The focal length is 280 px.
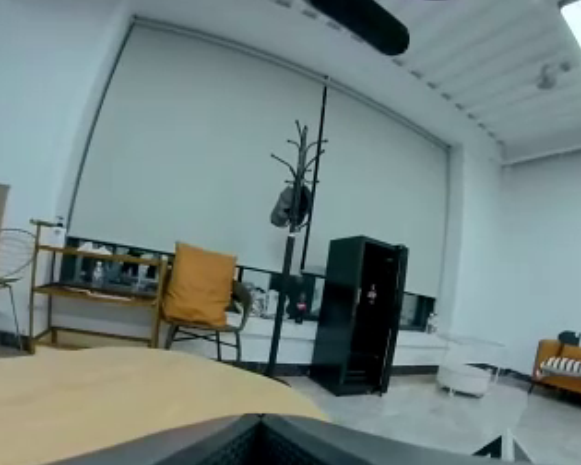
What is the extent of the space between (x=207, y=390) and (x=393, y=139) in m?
3.025

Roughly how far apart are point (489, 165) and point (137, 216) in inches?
162.04

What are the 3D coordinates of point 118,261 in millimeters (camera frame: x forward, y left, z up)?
(1237, 852, -122)

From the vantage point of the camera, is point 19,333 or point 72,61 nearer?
point 19,333

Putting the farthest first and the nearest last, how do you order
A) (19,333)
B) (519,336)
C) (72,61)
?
(519,336) → (72,61) → (19,333)

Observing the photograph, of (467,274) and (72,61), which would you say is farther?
(467,274)

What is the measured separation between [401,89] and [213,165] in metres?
1.988

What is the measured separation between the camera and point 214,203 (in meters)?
1.993

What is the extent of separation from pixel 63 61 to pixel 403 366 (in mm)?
3698

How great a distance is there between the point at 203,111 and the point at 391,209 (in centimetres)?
191.7

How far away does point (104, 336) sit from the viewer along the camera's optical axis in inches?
53.83

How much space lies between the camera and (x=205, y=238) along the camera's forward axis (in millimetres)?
1933

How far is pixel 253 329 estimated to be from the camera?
1.839 meters

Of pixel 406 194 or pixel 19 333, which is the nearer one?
pixel 19 333

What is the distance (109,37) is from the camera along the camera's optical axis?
1608 millimetres

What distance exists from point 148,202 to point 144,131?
52.6cm

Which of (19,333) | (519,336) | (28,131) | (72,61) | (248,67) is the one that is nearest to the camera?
(19,333)

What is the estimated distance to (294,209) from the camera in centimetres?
181.3

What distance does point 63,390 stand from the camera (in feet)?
0.880

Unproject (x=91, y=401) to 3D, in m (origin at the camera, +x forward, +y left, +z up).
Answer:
(0.266, 0.258, -0.213)

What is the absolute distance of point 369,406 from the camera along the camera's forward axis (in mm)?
1495

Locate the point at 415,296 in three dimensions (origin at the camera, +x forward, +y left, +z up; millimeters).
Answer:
(3022, -1442, -691)

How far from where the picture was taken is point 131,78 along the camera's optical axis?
183.7 cm
